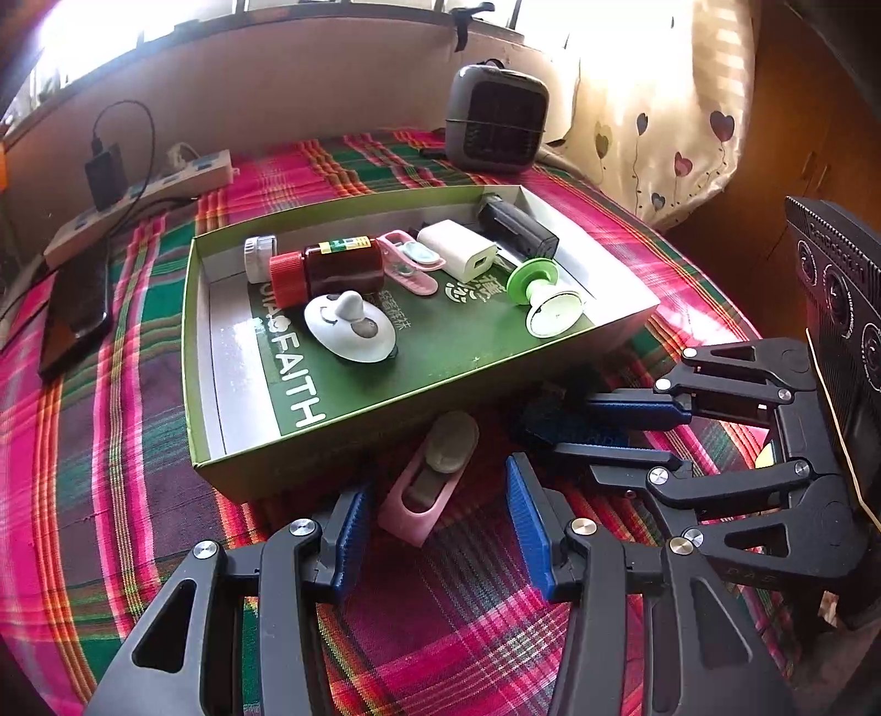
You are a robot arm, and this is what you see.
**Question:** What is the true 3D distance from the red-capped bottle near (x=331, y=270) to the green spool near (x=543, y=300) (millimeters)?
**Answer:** 104 mm

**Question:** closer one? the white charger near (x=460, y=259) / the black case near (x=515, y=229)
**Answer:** the white charger

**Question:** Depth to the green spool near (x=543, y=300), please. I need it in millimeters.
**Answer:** 158 mm

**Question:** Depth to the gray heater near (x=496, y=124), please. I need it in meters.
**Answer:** 0.294 m

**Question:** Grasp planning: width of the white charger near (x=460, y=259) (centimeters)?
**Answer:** 4.8 cm

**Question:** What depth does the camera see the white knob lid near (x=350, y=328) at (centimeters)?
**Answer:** 13.4 cm

